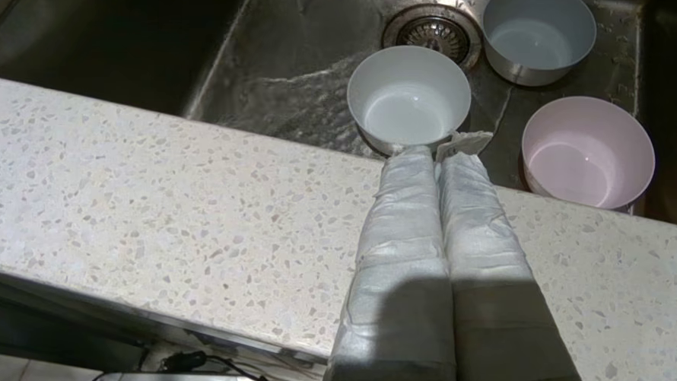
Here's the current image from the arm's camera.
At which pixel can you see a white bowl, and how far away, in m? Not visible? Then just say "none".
(408, 97), 0.53 m
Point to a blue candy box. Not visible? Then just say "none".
none
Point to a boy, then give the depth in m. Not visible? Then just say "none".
none
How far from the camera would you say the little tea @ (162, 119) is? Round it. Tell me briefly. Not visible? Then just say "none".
none
